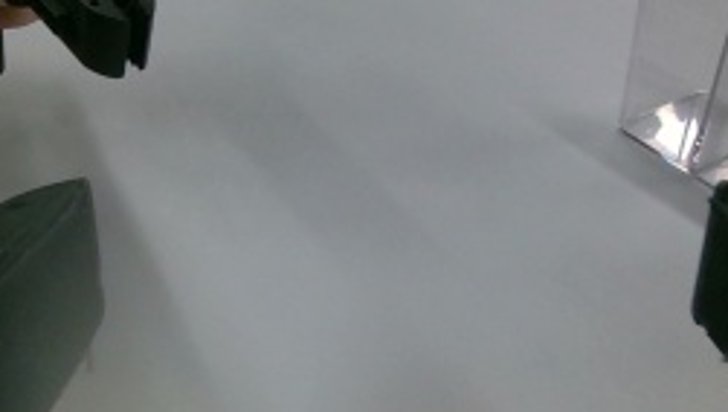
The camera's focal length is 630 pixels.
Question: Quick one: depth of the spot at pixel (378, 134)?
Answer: I'd say 303 millimeters.

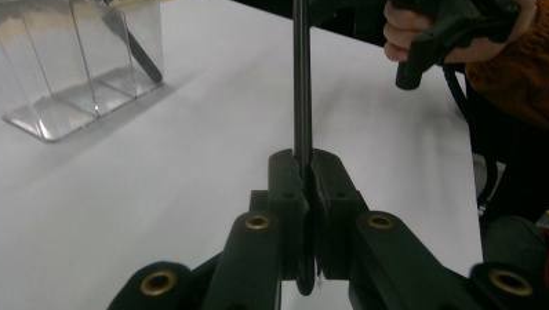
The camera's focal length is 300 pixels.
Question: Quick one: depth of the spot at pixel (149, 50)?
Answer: I'd say 269 millimeters.

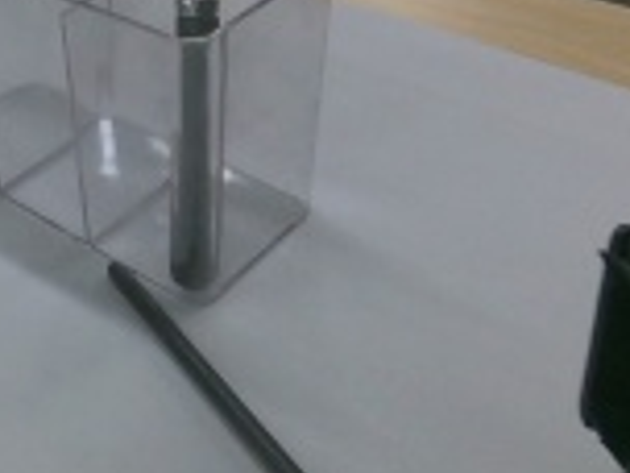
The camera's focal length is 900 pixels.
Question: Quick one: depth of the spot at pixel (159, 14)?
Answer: I'd say 241 millimeters.

